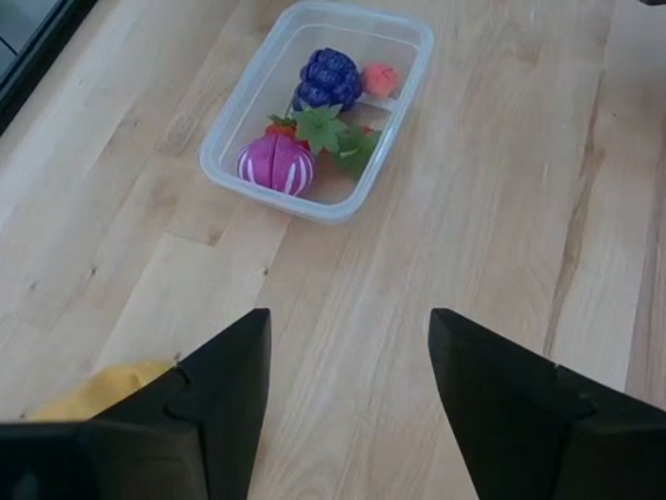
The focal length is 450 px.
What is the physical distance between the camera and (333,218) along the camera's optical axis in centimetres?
28.1

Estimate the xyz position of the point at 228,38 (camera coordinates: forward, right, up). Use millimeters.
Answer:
(423, -100, 201)

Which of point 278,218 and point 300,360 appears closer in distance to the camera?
point 300,360

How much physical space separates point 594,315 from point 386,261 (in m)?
0.135

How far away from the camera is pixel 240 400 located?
3.00 inches

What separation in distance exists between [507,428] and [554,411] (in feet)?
0.044

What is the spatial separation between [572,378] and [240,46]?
42.3 centimetres

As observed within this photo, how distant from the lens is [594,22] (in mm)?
380

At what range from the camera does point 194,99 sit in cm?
39.8

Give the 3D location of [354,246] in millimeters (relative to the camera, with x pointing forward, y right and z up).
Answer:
(324, 15, 2)

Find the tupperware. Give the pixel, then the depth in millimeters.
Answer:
(321, 113), 320 millimeters

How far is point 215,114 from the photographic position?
15.29 inches

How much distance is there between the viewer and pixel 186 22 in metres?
0.438

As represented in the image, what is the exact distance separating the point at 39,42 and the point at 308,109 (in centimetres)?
31.0

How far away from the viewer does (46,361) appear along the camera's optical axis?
31.6 centimetres

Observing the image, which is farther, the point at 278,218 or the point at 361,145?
the point at 278,218

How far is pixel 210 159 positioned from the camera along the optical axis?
0.307m

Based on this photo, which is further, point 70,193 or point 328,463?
point 70,193
